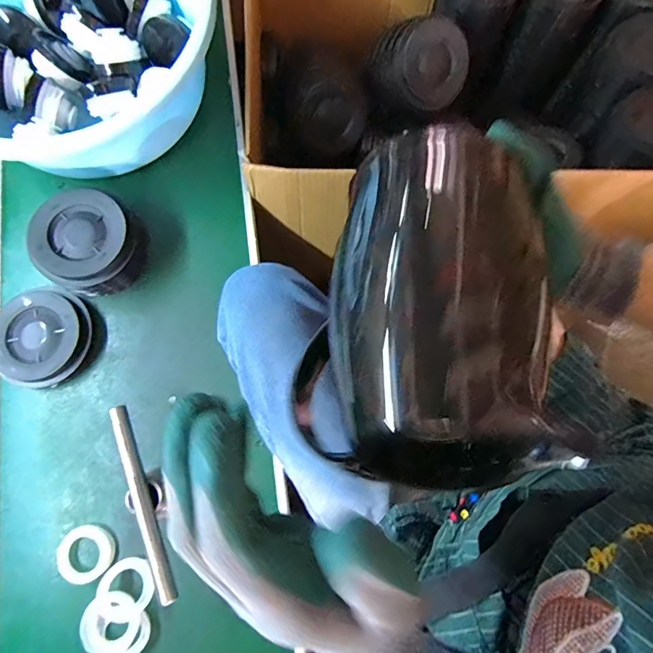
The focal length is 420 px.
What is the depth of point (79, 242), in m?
0.483
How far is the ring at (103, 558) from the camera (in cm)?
46.7
